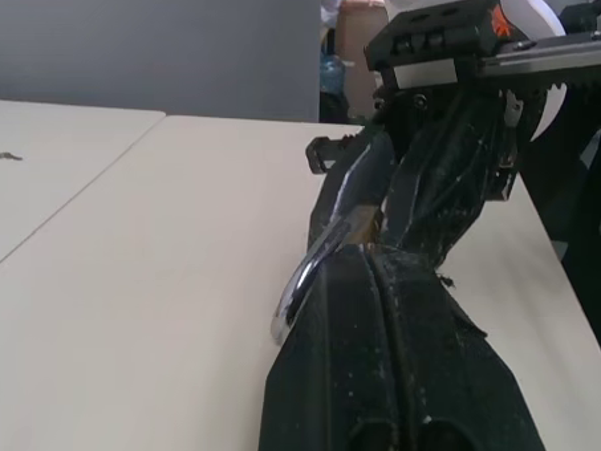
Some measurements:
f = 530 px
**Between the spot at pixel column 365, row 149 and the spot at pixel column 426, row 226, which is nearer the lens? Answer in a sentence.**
It looks like the spot at pixel column 426, row 226 is nearer.

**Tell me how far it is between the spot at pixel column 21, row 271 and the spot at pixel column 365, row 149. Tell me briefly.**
Looks like 0.297 meters.

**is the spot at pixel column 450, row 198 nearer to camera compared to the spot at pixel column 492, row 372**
nope

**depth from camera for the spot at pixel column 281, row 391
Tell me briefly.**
Estimated at 0.066 meters.

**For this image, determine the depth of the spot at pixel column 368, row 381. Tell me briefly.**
About 0.062 meters.

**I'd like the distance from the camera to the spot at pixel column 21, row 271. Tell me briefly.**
Approximately 0.352 meters.

